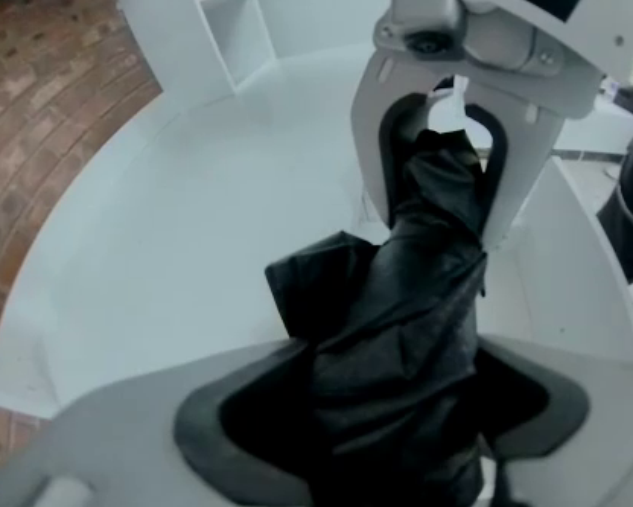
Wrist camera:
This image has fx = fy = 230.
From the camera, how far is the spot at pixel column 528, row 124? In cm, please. I'd estimate 6.2 centimetres.
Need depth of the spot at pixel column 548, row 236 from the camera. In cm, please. I'd say 19.5 centimetres.
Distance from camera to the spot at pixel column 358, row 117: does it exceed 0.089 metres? yes
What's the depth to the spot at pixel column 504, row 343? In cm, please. Roughly 8.3 centimetres from the viewpoint.
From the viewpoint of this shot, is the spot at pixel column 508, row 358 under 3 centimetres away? no
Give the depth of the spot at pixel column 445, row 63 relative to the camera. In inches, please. It's roughly 2.7 inches from the lens.
